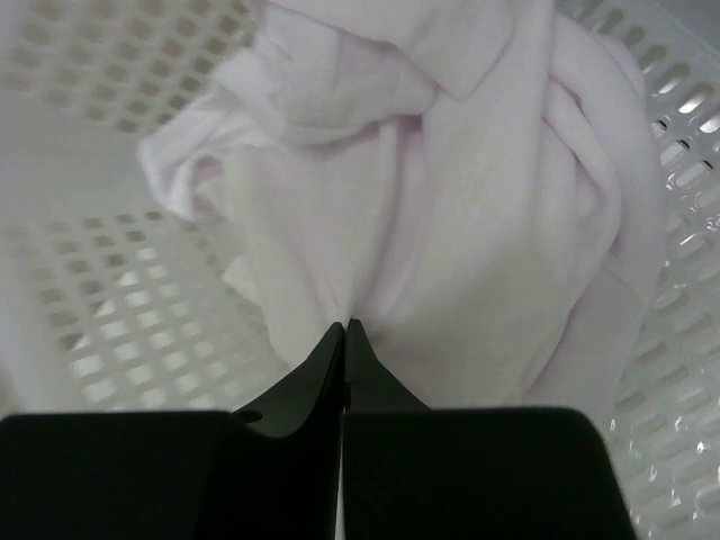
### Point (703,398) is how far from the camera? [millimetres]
Its depth is about 150 mm.

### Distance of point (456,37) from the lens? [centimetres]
Close to 14.0 cm.

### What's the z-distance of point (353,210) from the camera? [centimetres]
I'd estimate 16.2 cm.

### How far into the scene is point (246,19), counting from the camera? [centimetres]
I'd estimate 17.9 cm.

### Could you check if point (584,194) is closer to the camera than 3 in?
no

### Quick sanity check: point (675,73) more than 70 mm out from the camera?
yes

